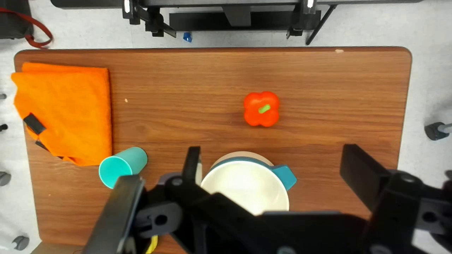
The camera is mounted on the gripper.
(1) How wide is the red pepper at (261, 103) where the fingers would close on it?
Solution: Around 4.2 centimetres.
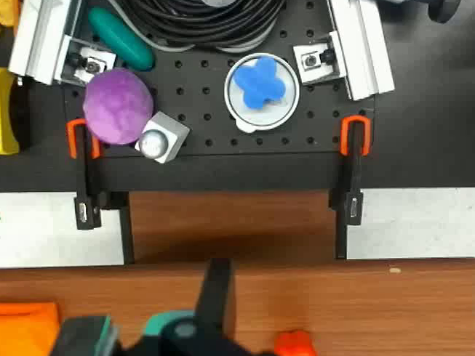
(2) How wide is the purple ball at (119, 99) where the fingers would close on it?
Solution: Around 6.0 centimetres.
